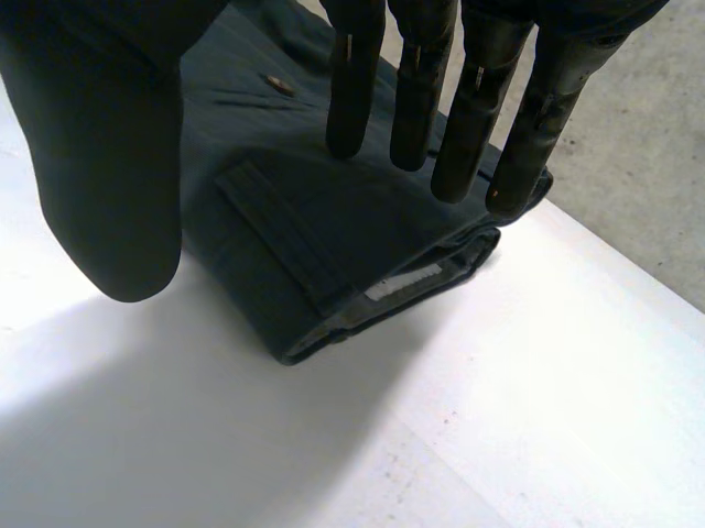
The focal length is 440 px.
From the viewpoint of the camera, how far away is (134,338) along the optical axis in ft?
0.422

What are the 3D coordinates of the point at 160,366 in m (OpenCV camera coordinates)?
(-0.055, 0.031, 0.125)

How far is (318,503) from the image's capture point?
0.381 ft

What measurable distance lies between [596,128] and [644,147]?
2.42 inches

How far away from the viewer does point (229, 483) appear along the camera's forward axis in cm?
10.9

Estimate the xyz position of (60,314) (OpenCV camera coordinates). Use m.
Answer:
(-0.083, 0.015, 0.124)

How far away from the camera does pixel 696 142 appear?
0.510m

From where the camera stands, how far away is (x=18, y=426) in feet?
0.323

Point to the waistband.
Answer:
(329,219)

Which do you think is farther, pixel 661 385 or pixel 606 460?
pixel 661 385

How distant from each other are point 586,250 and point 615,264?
0.056 meters

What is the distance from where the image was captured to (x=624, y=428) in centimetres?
22.0

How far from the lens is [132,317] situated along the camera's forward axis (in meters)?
0.134

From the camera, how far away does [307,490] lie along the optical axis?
11.7cm

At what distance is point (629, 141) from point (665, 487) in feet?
1.563

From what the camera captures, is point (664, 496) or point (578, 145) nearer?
point (664, 496)

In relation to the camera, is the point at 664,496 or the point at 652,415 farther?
the point at 652,415
